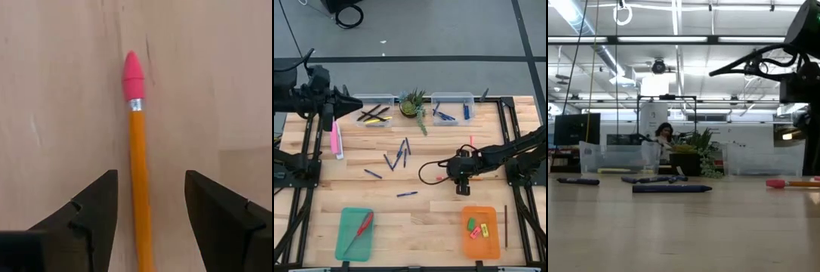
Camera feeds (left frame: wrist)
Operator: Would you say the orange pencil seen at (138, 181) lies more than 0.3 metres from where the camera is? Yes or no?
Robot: No
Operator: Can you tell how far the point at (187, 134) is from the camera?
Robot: The camera is 12.6 centimetres from the point at (187, 134).
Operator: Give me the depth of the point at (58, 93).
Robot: 12.4 centimetres.
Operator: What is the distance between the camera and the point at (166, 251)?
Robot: Looks like 12.0 centimetres.
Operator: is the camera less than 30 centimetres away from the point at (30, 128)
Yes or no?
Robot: Yes
